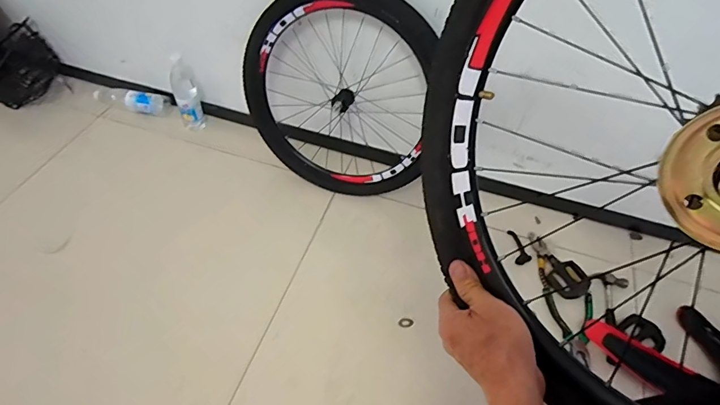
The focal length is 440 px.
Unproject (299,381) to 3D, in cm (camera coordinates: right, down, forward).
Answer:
(-13.2, 39.2, 95.9)

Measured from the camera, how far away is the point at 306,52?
1.032 meters

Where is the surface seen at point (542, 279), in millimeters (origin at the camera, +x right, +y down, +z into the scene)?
(444, 187, 1068)

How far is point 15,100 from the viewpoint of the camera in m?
1.299

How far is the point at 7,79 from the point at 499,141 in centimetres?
142.7

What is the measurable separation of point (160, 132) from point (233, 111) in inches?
8.78

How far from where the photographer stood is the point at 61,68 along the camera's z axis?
1.373 metres

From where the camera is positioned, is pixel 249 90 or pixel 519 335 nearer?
pixel 519 335

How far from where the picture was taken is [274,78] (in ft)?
3.586

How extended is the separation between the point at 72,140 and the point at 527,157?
4.217 ft

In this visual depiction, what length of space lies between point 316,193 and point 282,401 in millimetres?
527

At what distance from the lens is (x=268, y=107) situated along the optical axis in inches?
44.92

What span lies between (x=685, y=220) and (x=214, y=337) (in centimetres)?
96.8

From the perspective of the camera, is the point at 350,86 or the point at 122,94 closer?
the point at 350,86

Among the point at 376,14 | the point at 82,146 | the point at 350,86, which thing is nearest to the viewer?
the point at 376,14

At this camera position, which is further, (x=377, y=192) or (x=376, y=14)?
(x=377, y=192)

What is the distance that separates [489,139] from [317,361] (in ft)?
2.264

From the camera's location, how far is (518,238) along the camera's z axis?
3.773 ft

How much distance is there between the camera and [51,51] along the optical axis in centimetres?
133.7

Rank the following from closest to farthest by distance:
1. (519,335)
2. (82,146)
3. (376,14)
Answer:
(519,335) < (376,14) < (82,146)

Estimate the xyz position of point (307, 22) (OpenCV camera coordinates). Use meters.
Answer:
(-0.117, -0.403, 0.983)

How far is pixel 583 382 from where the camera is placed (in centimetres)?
39.3

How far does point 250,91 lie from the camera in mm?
1109
